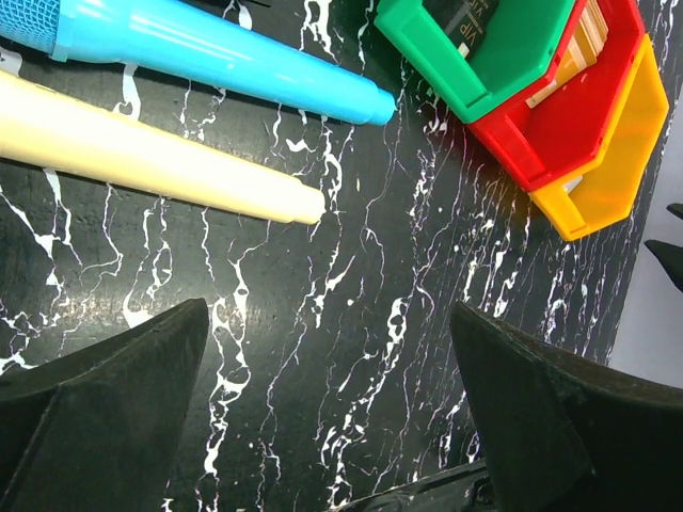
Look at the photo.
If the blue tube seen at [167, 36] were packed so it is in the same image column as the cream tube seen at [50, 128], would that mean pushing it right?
no
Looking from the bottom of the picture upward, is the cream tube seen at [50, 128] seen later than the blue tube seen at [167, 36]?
no
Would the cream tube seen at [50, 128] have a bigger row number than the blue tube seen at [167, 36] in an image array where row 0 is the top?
yes
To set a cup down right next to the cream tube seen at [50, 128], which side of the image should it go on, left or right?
left
